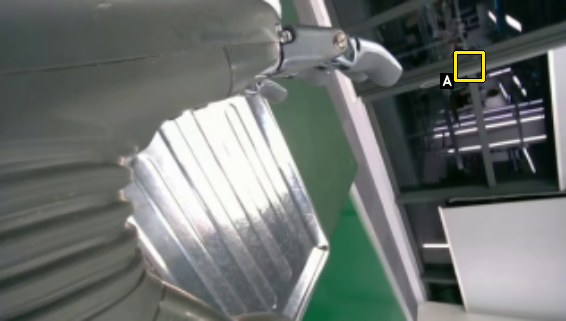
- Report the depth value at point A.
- Roughly 2.54 m
